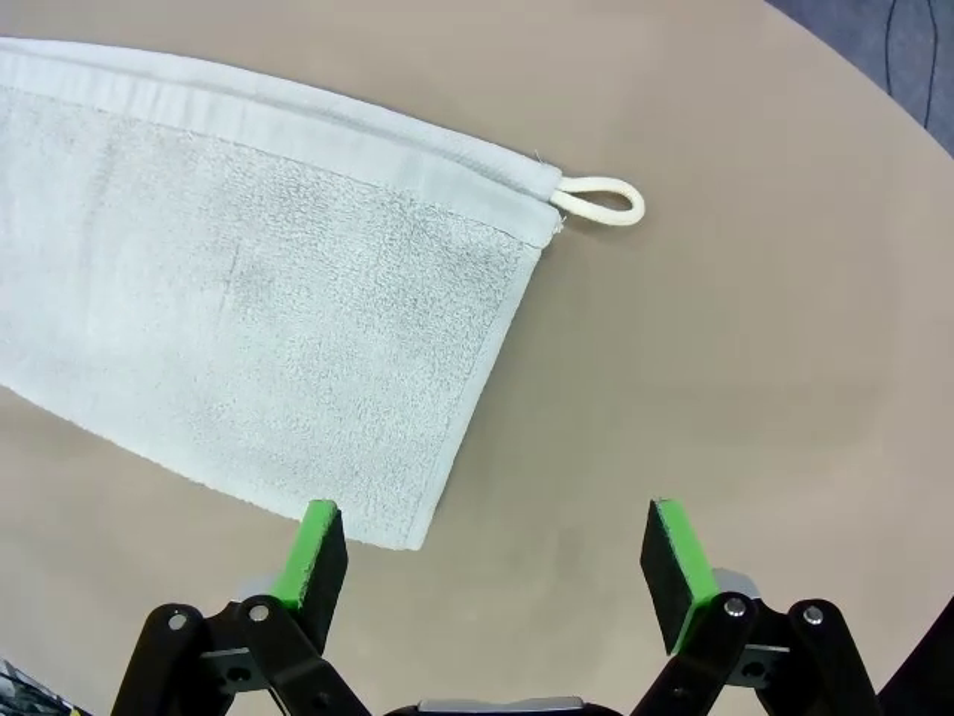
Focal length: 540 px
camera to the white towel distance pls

20.6 cm

